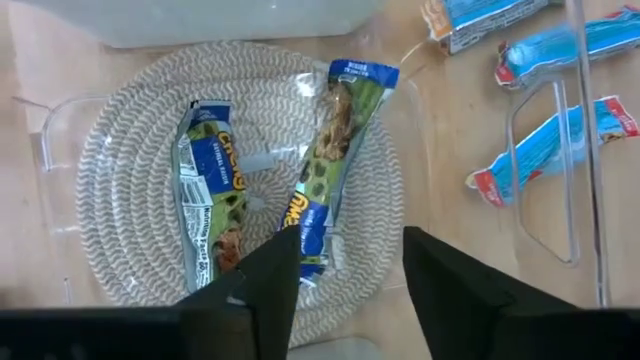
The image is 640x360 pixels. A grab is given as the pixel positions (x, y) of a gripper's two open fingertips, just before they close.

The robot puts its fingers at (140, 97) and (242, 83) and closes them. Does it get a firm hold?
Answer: No

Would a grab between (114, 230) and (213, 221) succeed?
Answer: No

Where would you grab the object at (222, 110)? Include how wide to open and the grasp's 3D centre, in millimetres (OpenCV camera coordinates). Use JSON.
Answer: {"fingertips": [[154, 199], [264, 178]], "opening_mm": 63, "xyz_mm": [-65, 3, 188]}

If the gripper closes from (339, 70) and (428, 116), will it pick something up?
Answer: No

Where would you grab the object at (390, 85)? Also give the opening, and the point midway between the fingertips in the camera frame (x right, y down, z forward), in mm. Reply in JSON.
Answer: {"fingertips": [[284, 157], [359, 182]], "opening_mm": 49, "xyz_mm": [0, -8, 198]}

